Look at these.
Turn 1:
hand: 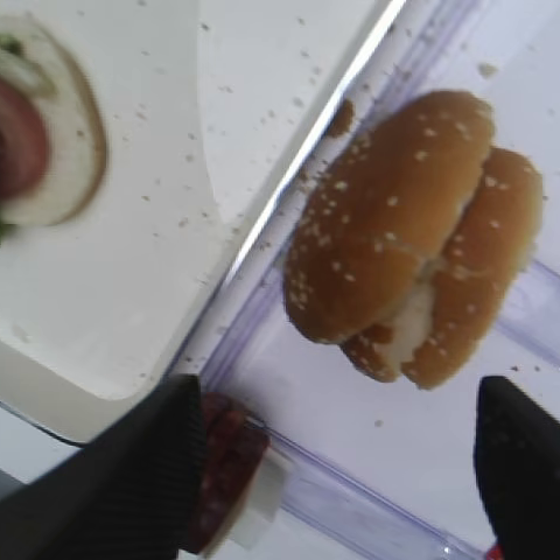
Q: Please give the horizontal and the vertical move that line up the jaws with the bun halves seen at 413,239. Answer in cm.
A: right by 1.9, up by 2.7
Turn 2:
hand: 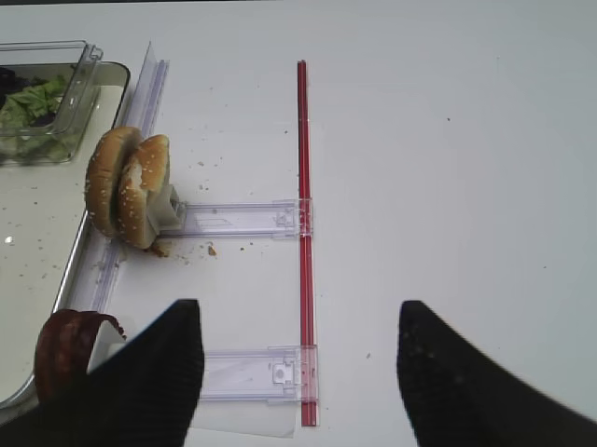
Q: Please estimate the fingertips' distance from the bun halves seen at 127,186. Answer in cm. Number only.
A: 25.0
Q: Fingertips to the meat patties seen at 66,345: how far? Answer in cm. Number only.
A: 21.7
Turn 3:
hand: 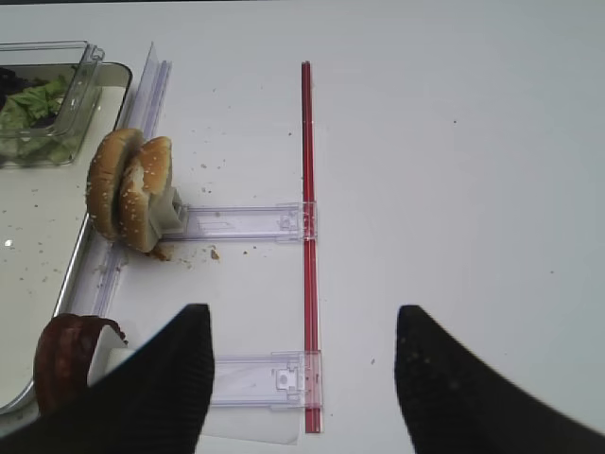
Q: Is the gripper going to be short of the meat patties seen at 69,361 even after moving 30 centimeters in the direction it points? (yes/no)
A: no
